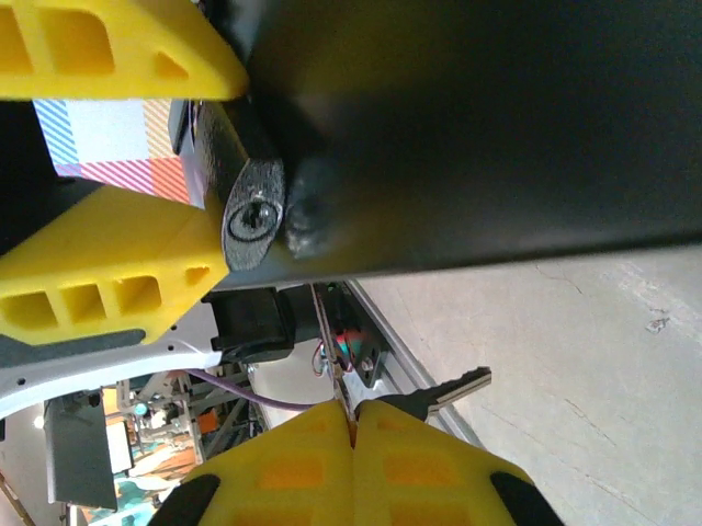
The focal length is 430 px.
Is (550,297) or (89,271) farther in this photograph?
(550,297)

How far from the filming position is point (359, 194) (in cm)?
6.6

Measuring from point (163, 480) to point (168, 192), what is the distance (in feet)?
10.81

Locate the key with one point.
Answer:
[452,391]

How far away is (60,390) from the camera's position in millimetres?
357

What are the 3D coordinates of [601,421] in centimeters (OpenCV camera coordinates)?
(13.7, 8.4, 22.8)

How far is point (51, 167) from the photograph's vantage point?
0.14 meters

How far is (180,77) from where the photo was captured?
0.08m

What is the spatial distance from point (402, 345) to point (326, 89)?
35.1cm

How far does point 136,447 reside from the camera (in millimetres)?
3174

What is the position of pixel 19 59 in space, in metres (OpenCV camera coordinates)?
(-0.057, -0.036, 0.075)

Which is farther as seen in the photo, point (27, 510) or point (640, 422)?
point (27, 510)

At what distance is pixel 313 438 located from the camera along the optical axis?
0.07 metres

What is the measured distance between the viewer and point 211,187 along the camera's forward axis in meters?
0.10

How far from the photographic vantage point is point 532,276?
9.93 inches

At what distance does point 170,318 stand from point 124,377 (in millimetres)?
324

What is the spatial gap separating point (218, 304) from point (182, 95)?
1.148 ft

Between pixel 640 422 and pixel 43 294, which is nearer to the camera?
pixel 43 294
